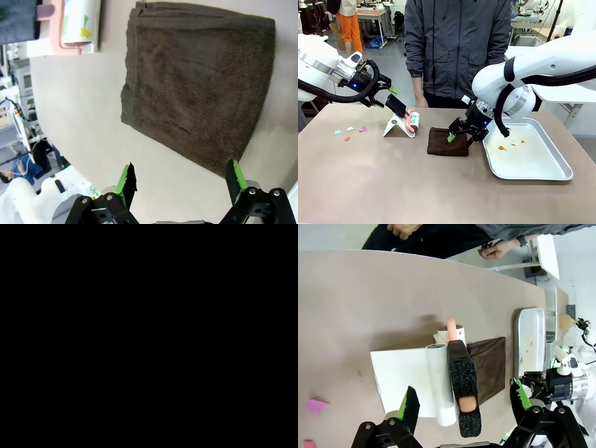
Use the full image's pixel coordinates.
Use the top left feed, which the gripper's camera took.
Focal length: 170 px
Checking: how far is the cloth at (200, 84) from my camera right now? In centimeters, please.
Roughly 15 centimeters
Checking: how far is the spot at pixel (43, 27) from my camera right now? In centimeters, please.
Roughly 19 centimeters
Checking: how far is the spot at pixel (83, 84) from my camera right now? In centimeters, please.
Roughly 29 centimeters
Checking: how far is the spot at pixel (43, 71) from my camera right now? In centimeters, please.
Roughly 42 centimeters
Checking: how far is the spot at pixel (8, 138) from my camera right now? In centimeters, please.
Roughly 369 centimeters
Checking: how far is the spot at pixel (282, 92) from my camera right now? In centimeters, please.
Roughly 11 centimeters
